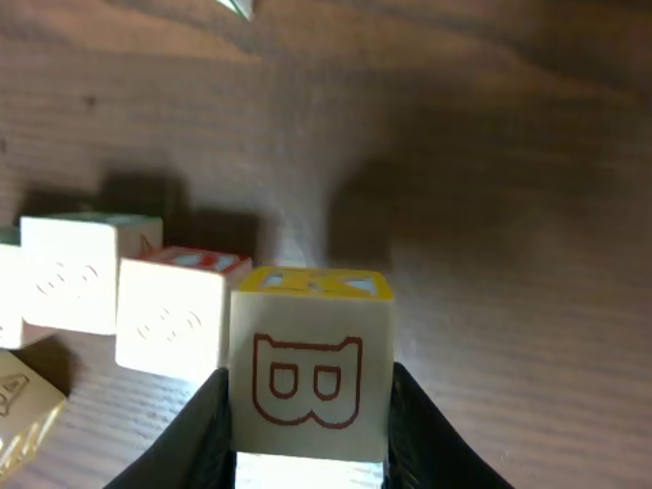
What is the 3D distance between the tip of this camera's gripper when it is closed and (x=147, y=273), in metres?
0.054

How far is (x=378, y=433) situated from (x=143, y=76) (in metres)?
0.125

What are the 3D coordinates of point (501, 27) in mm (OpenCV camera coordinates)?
(49, -60, 125)

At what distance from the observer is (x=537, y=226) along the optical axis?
13.0cm

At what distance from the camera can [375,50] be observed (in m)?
0.129

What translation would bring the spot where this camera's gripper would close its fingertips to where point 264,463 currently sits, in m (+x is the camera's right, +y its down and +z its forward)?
(-0.016, 0.041, 0.055)

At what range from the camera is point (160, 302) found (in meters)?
0.115

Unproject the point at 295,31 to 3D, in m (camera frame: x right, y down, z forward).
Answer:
(-0.009, -0.064, 0.131)

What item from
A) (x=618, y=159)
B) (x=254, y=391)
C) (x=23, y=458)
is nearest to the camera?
(x=254, y=391)

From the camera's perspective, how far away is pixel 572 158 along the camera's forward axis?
0.127 meters

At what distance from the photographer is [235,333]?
8.1 centimetres

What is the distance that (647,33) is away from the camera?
12.1 centimetres

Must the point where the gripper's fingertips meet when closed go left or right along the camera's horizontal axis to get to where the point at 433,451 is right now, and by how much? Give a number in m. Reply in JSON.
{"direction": "right", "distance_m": 0.020}

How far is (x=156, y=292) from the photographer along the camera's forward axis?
0.115 m

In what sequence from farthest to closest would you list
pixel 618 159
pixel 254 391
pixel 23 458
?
pixel 23 458 > pixel 618 159 > pixel 254 391

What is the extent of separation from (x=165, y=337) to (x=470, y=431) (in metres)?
0.097

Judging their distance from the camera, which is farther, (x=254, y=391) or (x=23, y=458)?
(x=23, y=458)

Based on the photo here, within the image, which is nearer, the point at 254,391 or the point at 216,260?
the point at 254,391

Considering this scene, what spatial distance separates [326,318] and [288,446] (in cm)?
2.5

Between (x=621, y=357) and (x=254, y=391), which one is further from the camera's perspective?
(x=621, y=357)

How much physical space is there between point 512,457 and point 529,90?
0.110 metres

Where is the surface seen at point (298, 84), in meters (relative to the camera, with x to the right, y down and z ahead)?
(-0.009, -0.048, 0.133)

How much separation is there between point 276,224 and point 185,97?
5.0 cm

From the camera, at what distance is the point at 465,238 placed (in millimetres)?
133

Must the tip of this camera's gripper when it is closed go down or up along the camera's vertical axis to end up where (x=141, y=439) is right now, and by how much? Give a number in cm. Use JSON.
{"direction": "down", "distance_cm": 3.5}

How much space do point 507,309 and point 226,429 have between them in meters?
0.091

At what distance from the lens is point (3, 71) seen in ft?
0.470
